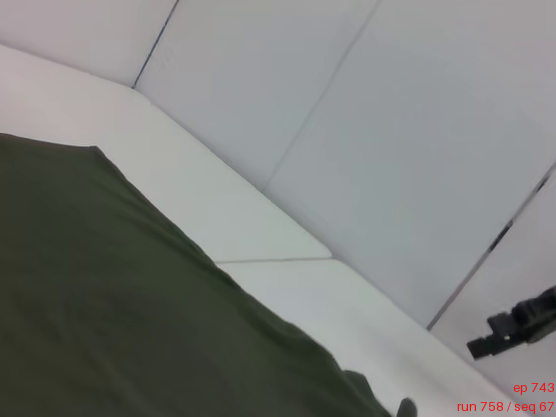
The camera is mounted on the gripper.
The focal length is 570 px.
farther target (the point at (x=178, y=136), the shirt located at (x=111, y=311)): The point at (x=178, y=136).
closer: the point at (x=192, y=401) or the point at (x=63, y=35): The point at (x=192, y=401).
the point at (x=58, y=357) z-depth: 39.2 cm.
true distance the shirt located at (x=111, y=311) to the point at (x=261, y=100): 68.8 cm.
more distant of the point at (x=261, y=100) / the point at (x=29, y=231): The point at (x=261, y=100).
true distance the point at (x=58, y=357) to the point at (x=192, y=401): 10.3 cm.
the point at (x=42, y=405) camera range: 34.8 cm.
